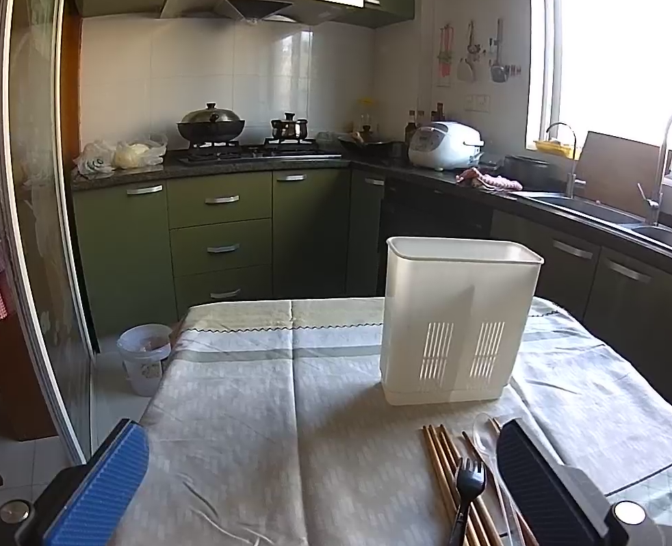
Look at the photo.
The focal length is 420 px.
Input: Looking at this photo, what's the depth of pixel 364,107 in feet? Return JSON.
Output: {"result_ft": 8.1}
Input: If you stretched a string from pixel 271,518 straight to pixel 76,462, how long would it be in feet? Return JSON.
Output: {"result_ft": 2.9}
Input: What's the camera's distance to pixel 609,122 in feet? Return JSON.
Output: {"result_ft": 4.7}
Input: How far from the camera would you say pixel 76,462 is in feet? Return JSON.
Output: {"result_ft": 2.8}
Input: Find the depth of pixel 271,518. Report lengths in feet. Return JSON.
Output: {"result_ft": 0.9}
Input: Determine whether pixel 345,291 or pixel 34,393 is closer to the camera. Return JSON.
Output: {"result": "pixel 34,393"}
